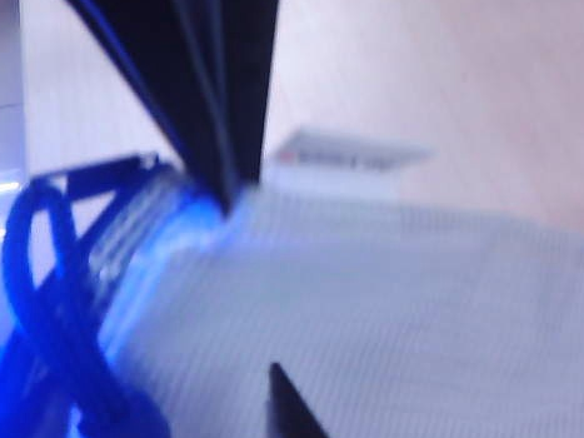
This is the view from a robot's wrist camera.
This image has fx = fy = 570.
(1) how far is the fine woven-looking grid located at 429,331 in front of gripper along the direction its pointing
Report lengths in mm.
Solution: 70 mm.
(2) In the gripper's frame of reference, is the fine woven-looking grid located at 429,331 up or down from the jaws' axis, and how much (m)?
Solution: Down: 0.069 m.
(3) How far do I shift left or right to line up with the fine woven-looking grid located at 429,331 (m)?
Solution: Right: 0.075 m.
